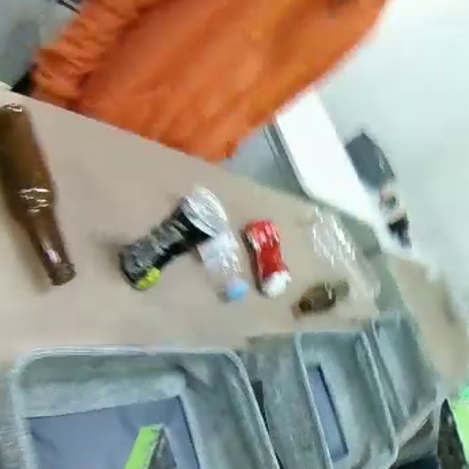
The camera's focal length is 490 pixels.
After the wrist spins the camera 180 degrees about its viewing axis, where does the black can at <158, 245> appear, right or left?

right

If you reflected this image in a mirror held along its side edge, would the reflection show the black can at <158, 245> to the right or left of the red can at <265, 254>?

right

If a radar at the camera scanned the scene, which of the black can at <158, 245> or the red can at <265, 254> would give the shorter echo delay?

the black can

